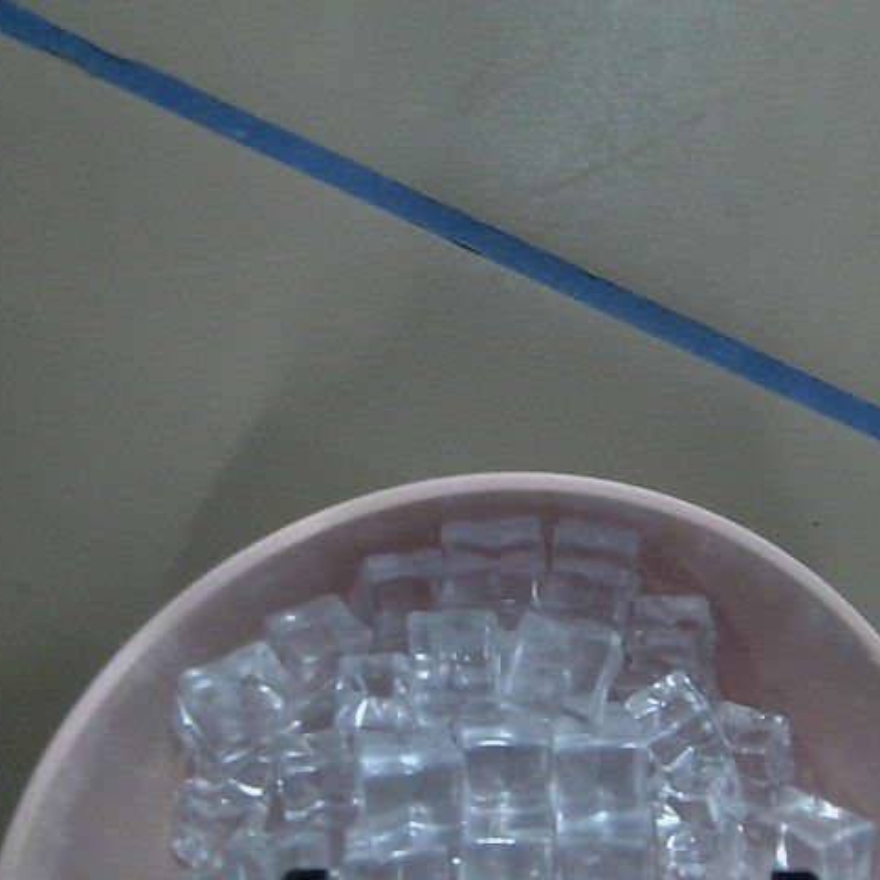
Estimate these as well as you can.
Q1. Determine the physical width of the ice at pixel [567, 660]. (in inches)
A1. 1.0 inches

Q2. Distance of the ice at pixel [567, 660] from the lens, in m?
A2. 0.203 meters

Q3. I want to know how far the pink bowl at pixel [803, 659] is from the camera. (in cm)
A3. 19.8 centimeters

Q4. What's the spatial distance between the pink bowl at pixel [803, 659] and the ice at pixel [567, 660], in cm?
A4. 5.5 centimeters

